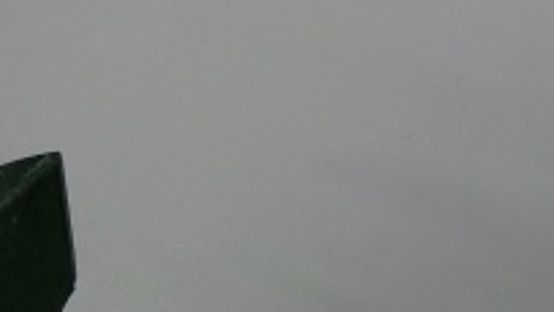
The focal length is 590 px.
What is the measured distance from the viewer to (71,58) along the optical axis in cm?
34.6

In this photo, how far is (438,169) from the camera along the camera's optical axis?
0.848ft

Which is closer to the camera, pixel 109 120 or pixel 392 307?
pixel 392 307

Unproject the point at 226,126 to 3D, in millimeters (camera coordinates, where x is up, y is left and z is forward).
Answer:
(15, 24, 292)

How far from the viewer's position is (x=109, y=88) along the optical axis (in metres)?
0.322

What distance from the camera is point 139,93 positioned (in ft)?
1.040

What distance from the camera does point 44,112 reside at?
0.313m

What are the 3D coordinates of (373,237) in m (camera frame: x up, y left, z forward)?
(-0.033, -0.039, 0.238)

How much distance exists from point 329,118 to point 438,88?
5.8cm

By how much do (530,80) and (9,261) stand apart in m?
0.275

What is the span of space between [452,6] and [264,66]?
12.0 centimetres

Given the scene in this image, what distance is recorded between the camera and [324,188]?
0.258 meters

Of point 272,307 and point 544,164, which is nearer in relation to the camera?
point 272,307

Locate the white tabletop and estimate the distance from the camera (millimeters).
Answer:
[332, 82], 307 millimeters

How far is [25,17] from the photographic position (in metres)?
0.383

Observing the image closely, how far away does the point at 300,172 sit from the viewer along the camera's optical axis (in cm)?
26.5

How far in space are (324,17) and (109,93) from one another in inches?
5.16

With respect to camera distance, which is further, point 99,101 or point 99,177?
point 99,101
